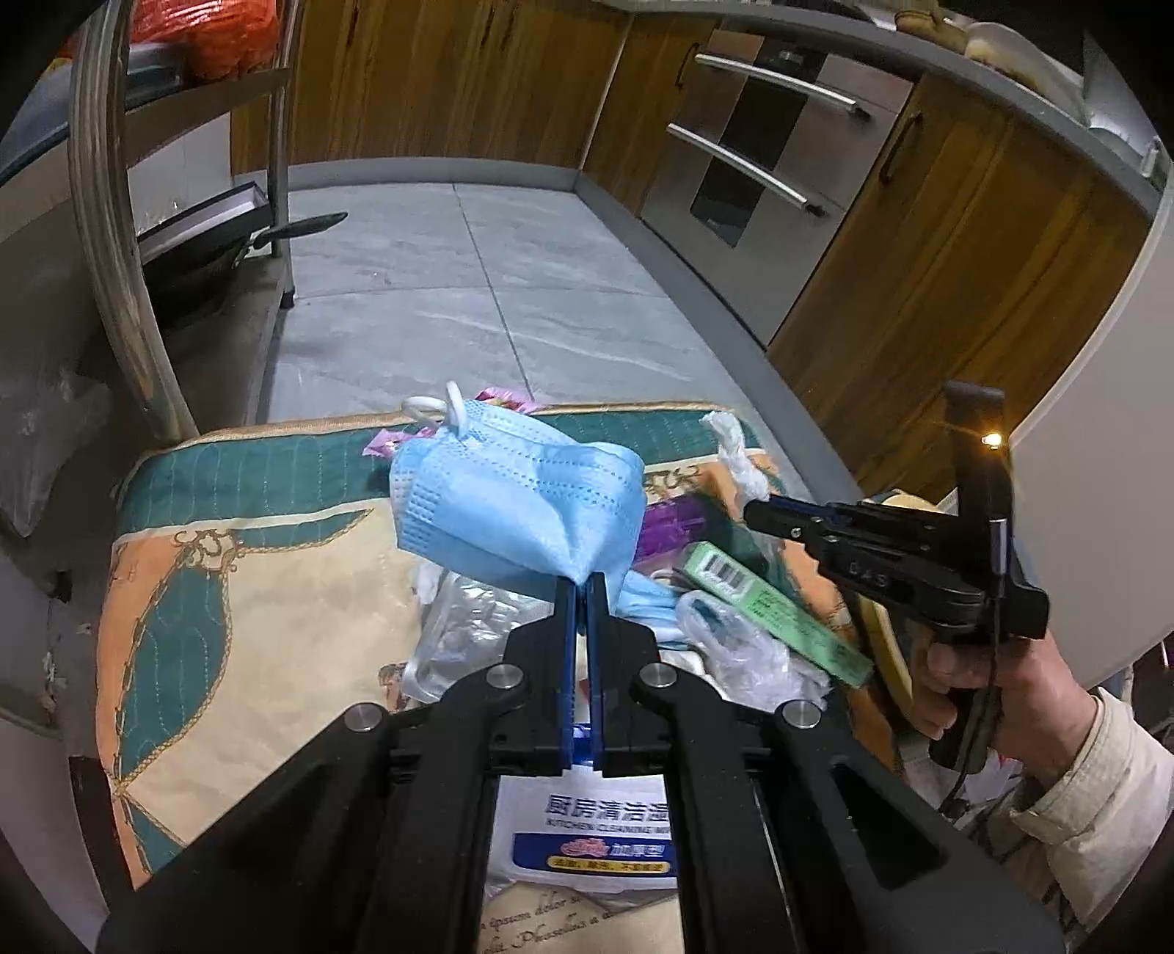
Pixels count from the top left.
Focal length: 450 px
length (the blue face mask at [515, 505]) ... 78mm.
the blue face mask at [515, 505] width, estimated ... 53mm.
